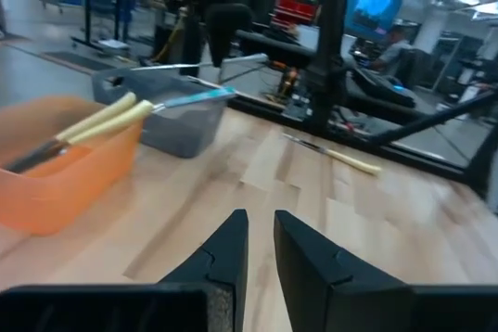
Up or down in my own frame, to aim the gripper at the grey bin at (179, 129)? It's down in the gripper's frame.
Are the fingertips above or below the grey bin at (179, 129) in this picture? In the picture, the fingertips are below the grey bin at (179, 129).
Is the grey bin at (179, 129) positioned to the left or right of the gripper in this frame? My answer: left.
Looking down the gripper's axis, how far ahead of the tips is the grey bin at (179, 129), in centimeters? I'd say 34.2 centimeters.
